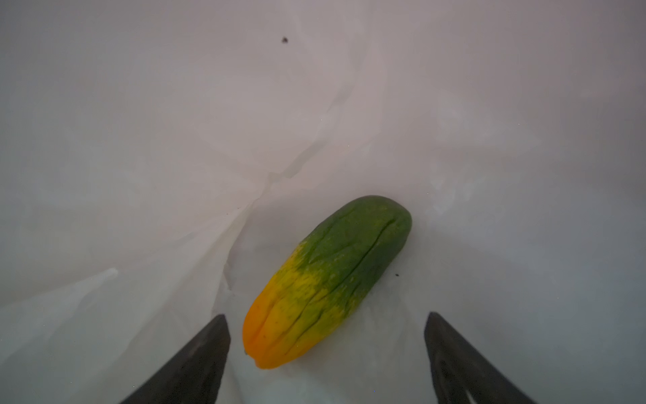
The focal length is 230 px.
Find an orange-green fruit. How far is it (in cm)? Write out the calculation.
Position in the image: (337, 263)
Endpoints: (291, 255), (356, 307)
Span in the image = √((356 − 291)² + (307 − 255)²) = 83 px
True span ≈ 5.0 cm
Distance = focal length × true span ÷ span in the image = 230 × 5.0 ÷ 83 = 13.9 cm
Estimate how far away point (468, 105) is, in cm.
19.3
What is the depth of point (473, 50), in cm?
22.2
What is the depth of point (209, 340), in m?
0.081
